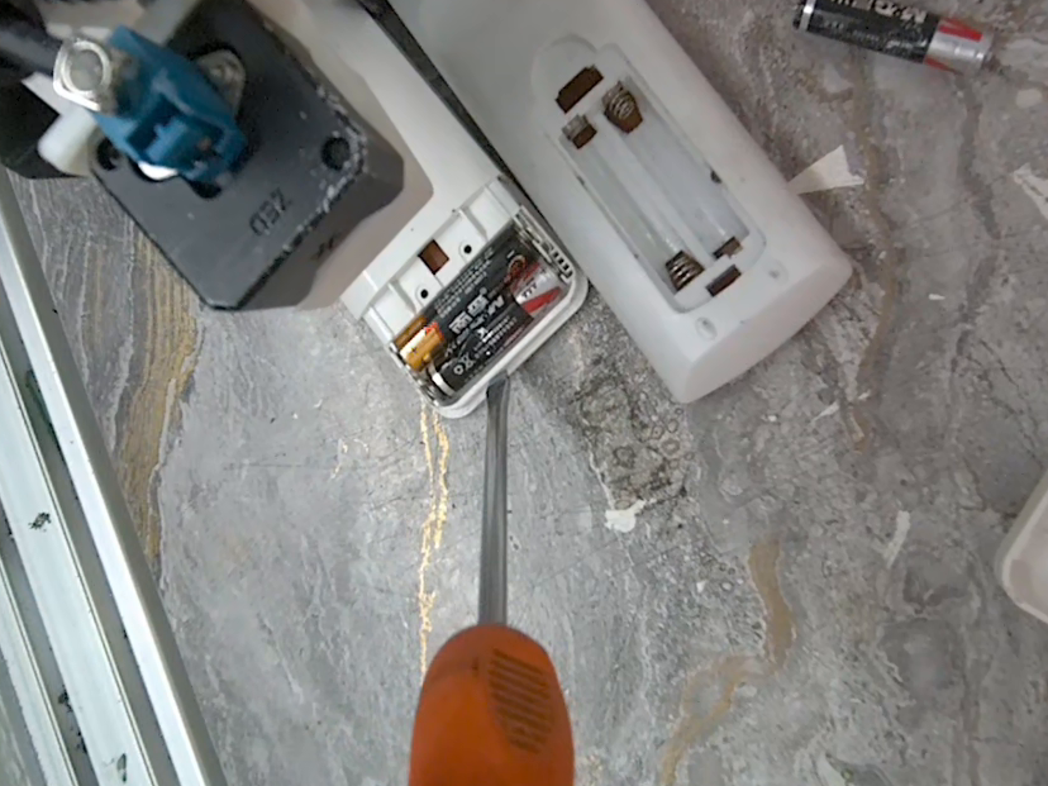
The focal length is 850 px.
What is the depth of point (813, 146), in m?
0.21
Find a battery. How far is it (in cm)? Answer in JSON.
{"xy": [870, 22], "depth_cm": 19.5}
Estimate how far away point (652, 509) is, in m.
0.22
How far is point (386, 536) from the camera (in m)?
0.24
